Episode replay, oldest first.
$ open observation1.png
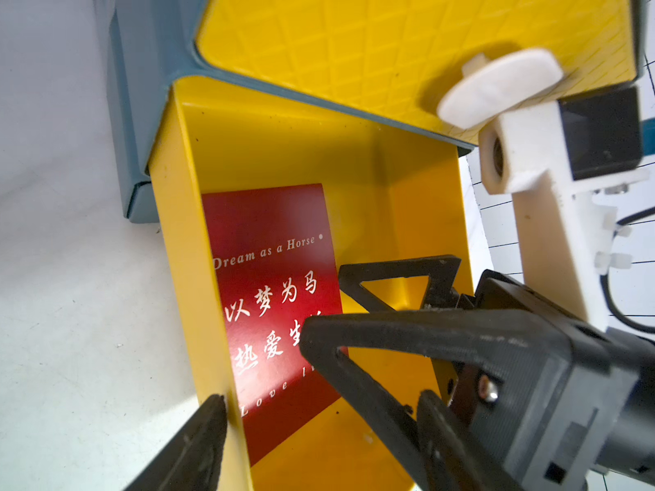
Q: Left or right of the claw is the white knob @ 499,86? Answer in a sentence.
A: For the white knob @ 499,86, it's right.
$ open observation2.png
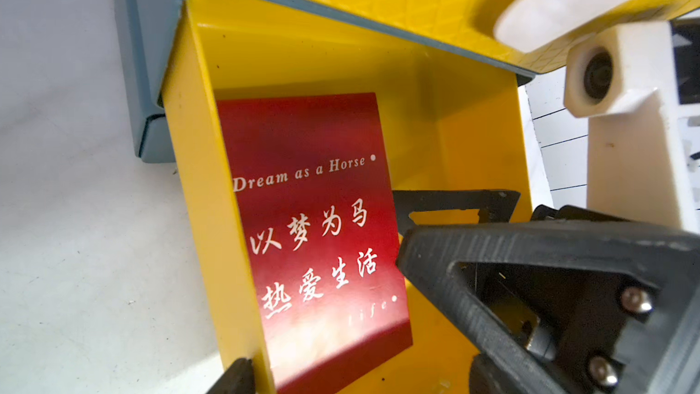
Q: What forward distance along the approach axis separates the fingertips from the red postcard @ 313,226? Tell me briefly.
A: Close to 60mm.
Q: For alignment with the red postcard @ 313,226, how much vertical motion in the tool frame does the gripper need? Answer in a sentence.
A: Offset is 9mm up.
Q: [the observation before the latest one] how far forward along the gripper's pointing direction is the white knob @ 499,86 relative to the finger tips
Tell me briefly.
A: Approx. 40mm.
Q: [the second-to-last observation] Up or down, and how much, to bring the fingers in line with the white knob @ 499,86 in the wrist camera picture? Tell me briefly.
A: 91mm up.
